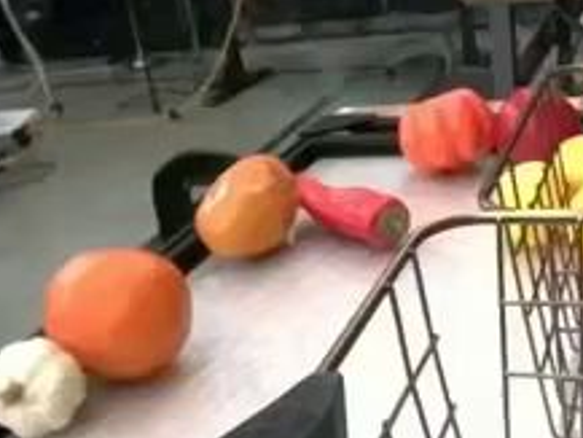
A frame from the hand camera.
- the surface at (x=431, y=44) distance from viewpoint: 497.5 centimeters
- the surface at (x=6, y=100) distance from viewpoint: 539.3 centimeters
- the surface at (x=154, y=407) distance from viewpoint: 46.6 centimeters
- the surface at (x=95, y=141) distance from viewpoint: 464.2 centimeters
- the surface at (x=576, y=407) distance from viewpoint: 38.6 centimeters
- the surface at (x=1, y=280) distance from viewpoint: 309.2 centimeters
